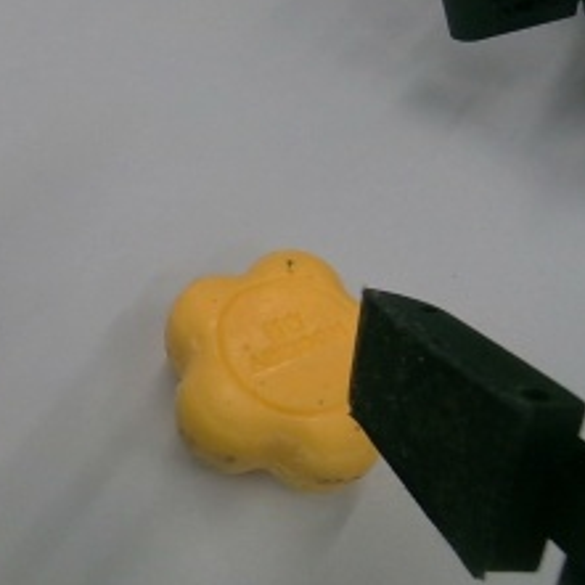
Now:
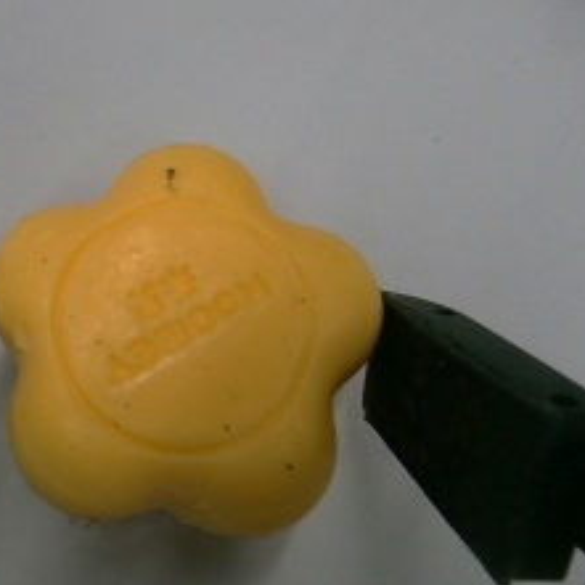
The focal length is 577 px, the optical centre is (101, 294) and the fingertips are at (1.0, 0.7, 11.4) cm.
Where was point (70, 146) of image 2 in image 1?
[206, 252]
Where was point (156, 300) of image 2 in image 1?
[279, 329]
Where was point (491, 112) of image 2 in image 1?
[492, 262]
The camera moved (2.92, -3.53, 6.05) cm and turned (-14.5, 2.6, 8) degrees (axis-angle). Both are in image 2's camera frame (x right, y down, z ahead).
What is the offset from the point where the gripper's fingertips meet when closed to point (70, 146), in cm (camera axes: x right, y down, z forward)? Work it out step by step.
In image 1: (206, 252)
Lens distortion: small
With the camera's turn undone = (206, 252) rotated by (14.5, -2.6, -8) degrees = (166, 87)
Parallax in x = 166 - 70 = 96 px
Pixels from centre = 166 - 101 = 65 px
Depth = (focal length * move right - pixels from centre * move ahead) / parallax = (577 * 2.92 - 65 * 6.05) / 96 = (1684.84 - 393.25) / 96 = 1291.59 / 96 = 13.5 cm
Right of the camera = (x - centre x) * depth / focal length = (70 - 101) * 13.5 / 577 = -0.7 cm
Down from the camera = (y - centre y) * depth / focal length = (146 - 294) * 13.5 / 577 = -3.5 cm
From the fingertips = (right, down, depth) - fingertips = (-0.7, -3.5, 13.5) - (1.0, 0.7, 11.4) = (-1.7, -4.2, 2.1) cm
Is that point where the fingertips would close? no
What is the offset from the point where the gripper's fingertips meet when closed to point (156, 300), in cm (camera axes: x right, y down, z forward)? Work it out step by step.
In image 1: (279, 329)
Lens distortion: small
With the camera's turn undone = (279, 329) rotated by (14.5, -2.6, -8) degrees = (247, 159)
Parallax in y = 159 - 300 = -141 px
Pixels from centre = 159 - 294 = -135 px
Depth = (focal length * move down - pixels from centre * move ahead) / parallax = (577 * (-3.53) - (-135) * 6.05) / (-141) = (-2036.81 - (-816.75)) / (-141) = -1220.06 / (-141) = 8.7 cm
Right of the camera = (x - centre x) * depth / focal length = (156 - 101) * 8.7 / 577 = 0.8 cm
Down from the camera = (y - centre y) * depth / focal length = (300 - 294) * 8.7 / 577 = 0.1 cm
From the fingertips = (right, down, depth) - fingertips = (0.8, 0.1, 8.7) - (1.0, 0.7, 11.4) = (-0.2, -0.6, -2.7) cm
Is that point where the fingertips would close? maybe
